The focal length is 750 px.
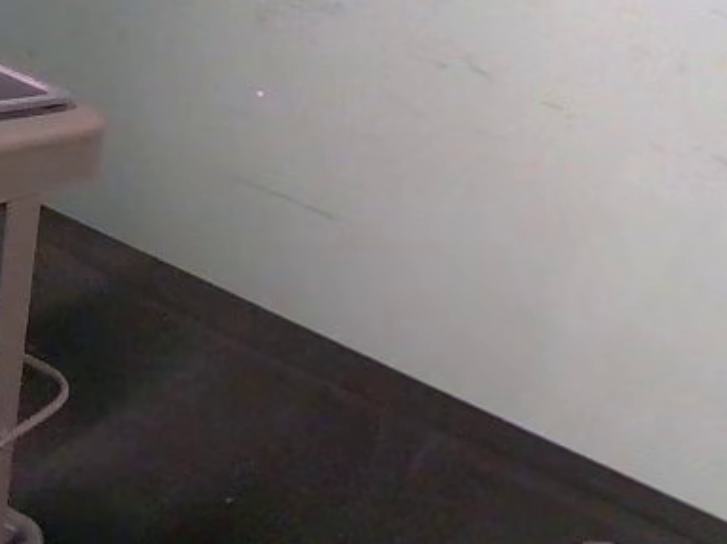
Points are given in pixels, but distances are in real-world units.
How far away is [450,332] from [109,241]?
380 millimetres

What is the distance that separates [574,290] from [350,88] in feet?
0.903

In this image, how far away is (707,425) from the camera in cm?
67.3

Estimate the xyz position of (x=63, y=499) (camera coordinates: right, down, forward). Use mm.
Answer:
(-114, 87, 284)

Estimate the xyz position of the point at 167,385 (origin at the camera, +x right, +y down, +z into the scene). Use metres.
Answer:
(-0.093, 0.054, 0.356)

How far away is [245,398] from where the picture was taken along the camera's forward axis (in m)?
0.364

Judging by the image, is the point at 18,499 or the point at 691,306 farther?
the point at 691,306

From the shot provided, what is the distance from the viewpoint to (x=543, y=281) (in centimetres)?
68.3

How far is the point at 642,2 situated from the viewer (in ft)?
1.920

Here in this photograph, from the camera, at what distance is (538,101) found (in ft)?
2.086

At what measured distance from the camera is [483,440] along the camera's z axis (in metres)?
0.388

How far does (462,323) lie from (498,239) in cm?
9.2

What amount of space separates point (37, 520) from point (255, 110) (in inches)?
20.23

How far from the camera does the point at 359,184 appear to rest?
2.341 feet

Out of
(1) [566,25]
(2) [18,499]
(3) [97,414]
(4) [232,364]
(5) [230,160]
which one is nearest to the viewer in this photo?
(2) [18,499]

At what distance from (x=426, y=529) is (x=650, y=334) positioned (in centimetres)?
41.7

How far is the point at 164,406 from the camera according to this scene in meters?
0.343

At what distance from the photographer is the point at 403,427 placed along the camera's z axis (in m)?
0.379

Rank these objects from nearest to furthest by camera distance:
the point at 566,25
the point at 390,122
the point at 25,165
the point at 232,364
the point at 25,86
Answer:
the point at 25,165
the point at 25,86
the point at 232,364
the point at 566,25
the point at 390,122

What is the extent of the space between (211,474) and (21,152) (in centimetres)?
19.8

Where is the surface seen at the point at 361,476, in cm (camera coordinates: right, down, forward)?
(-0.1, 9.4, 33.8)

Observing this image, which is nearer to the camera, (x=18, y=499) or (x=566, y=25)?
(x=18, y=499)

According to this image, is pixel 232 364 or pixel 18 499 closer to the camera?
pixel 18 499
